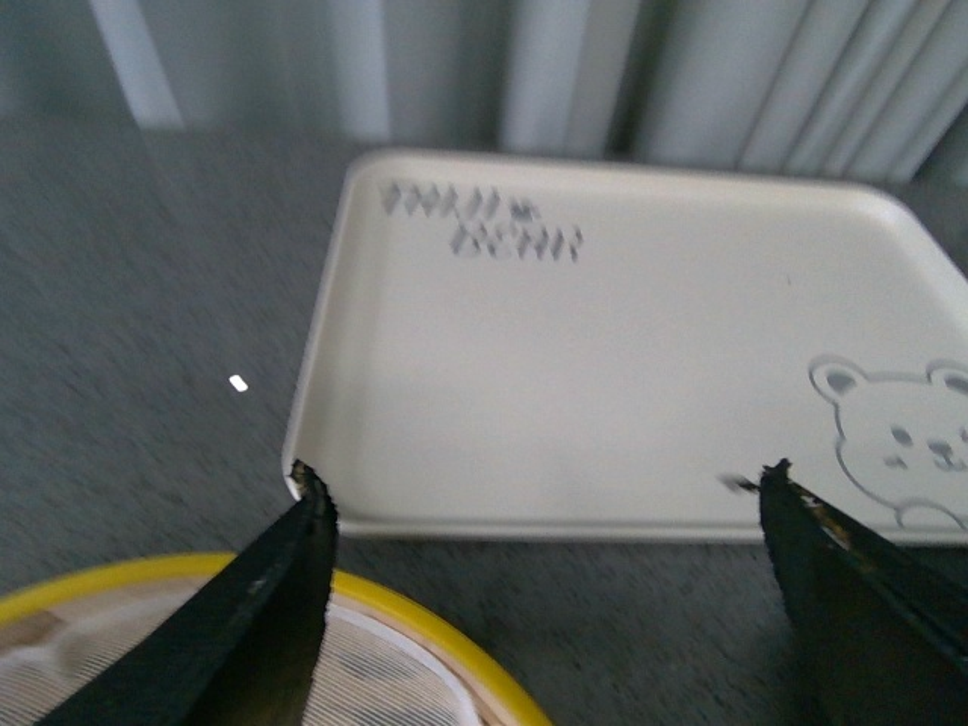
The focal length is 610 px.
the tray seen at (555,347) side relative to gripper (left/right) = Right.
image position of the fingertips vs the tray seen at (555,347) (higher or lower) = Lower.
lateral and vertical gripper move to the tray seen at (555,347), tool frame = Right: 3 cm, then down: 8 cm.
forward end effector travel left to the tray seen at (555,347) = 20 cm.
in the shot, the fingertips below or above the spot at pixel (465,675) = Above.
